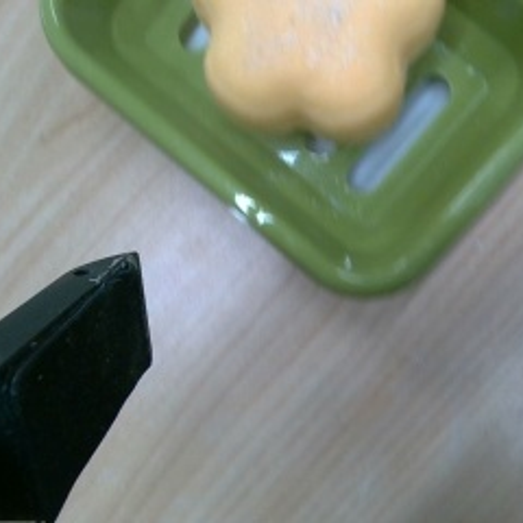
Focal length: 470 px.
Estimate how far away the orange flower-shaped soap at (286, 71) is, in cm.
11.5
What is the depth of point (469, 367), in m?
0.16
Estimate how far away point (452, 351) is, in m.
0.16
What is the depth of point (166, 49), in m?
0.15
